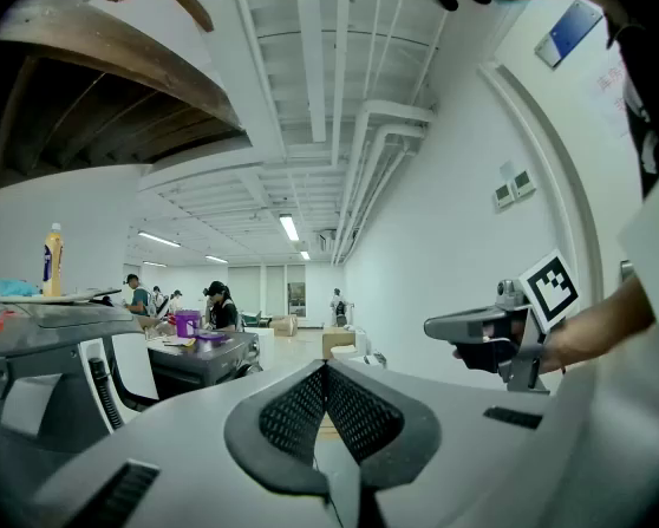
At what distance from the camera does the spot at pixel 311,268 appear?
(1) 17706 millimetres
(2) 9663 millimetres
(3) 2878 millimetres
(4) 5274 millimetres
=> 4
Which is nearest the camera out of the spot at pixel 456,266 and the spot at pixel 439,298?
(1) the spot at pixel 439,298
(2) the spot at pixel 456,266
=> 2
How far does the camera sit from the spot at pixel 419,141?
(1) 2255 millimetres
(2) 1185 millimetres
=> 2
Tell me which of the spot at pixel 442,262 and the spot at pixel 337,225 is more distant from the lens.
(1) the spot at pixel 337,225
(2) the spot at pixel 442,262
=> 1
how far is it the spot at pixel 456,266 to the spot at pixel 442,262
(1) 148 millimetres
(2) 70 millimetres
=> 1
